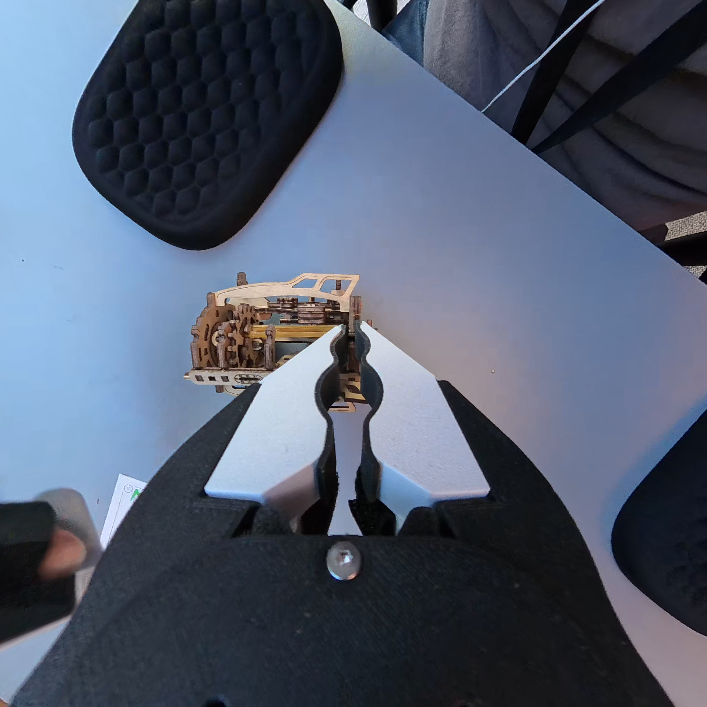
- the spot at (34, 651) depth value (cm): 23.7
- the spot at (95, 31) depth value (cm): 20.3
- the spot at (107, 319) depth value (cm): 21.7
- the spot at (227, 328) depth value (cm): 14.6
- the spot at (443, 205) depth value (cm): 20.5
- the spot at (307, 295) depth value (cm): 15.3
